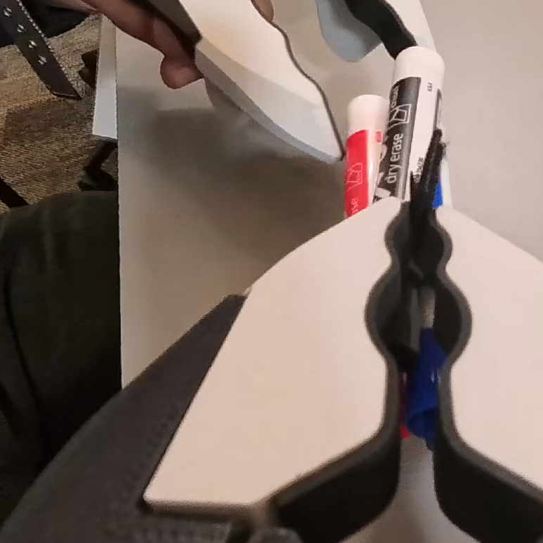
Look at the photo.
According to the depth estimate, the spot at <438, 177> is 15.4 centimetres from the camera.
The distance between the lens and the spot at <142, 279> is 27.2 centimetres.
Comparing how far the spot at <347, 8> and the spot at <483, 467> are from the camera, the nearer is the spot at <483, 467>.
